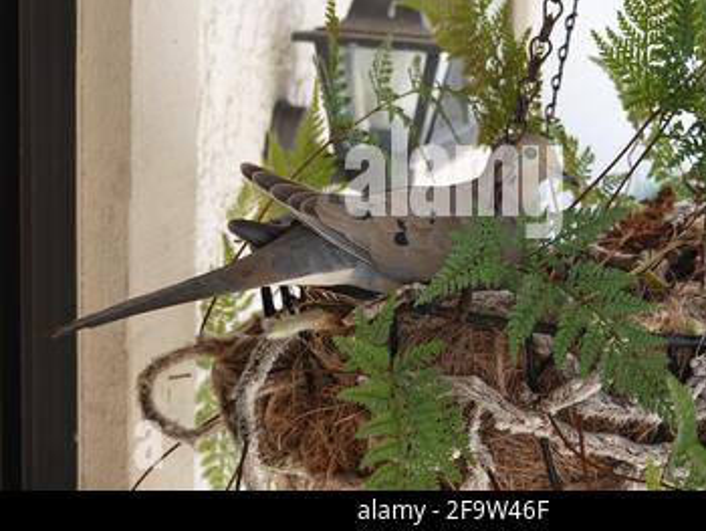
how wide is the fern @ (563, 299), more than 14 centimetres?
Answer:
Nope
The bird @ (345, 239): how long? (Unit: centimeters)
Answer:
About 28.3 centimetres
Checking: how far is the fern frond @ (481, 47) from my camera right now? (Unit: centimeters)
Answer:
About 113.7 centimetres
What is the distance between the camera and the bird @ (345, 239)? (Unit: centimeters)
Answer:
About 104.5 centimetres
